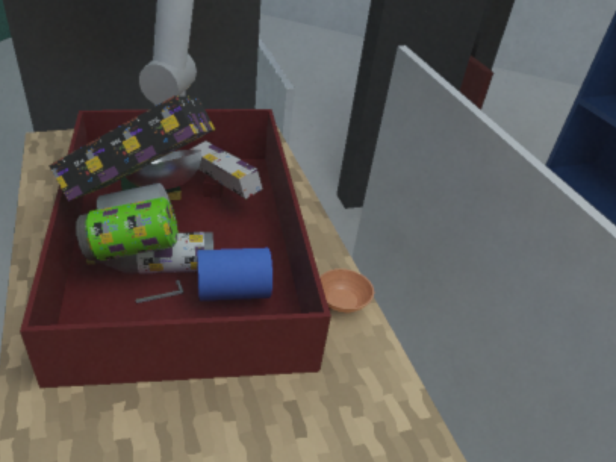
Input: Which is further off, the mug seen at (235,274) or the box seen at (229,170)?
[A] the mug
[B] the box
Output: [B] the box
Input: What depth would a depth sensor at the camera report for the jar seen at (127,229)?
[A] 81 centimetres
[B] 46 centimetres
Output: [A] 81 centimetres
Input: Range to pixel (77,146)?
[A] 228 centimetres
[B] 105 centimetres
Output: [B] 105 centimetres
